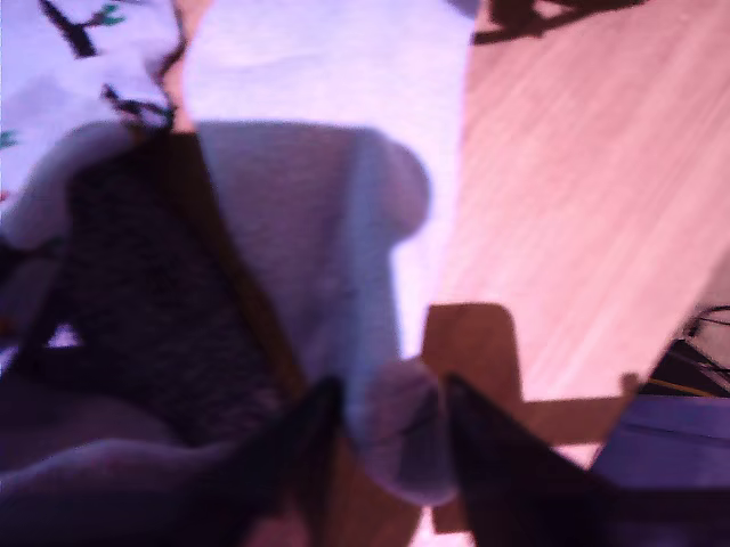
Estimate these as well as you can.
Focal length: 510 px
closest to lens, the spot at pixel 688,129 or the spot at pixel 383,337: the spot at pixel 383,337
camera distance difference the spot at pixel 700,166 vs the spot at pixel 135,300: 0.029 m
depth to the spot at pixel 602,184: 0.156 m
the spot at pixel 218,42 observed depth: 0.136 m
